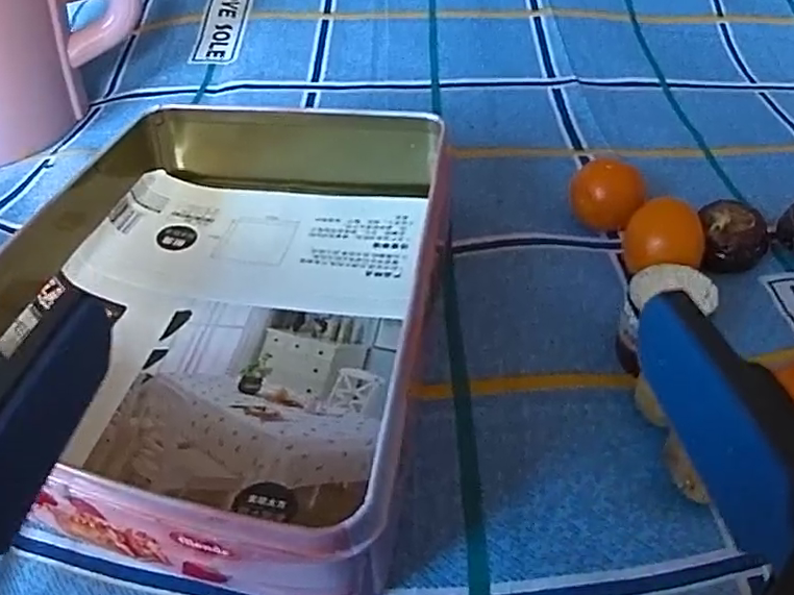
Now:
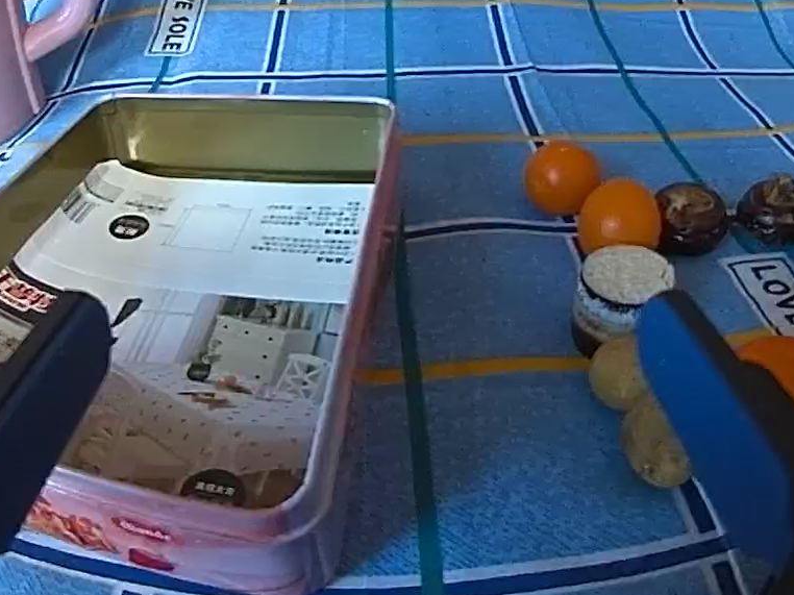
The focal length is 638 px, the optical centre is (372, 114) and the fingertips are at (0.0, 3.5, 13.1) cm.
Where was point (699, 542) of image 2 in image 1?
[735, 557]
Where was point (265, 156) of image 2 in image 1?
[311, 168]
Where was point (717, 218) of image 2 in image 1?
[758, 236]
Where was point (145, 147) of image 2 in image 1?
[191, 157]
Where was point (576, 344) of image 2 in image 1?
[621, 361]
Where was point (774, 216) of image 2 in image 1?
out of view
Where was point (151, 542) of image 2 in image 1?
[204, 555]
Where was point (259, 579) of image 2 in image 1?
[311, 591]
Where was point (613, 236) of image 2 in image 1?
[658, 254]
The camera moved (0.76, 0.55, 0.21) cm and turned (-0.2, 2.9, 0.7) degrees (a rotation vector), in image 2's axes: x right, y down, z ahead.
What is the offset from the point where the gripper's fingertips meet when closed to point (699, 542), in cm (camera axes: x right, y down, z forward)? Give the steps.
In image 1: (735, 557)
Lens distortion: too large to triangulate
Estimated depth ≈ 12.7 cm
Right of the camera ≈ 8.9 cm
Down from the camera ≈ 11.6 cm
From the fingertips = (right, down, depth) - fingertips = (8.9, 11.6, 12.7) - (0.0, 3.5, 13.1) = (8.9, 8.1, -0.4) cm
Would closing now pinch that exact spot? no
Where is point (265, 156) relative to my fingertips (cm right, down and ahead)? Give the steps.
In image 1: (311, 168)
Lens distortion: too large to triangulate
Estimated depth ≈ 30.4 cm
Right of the camera = (x - centre x) * depth / focal length = (265 - 372) * 30.4 / 638 = -5.1 cm
Down from the camera = (y - centre y) * depth / focal length = (156 - 114) * 30.4 / 638 = 2.0 cm
From the fingertips = (right, down, depth) - fingertips = (-5.1, 2.0, 30.4) - (0.0, 3.5, 13.1) = (-5.1, -1.5, 17.3) cm
Would closing now pinch that exact spot? no
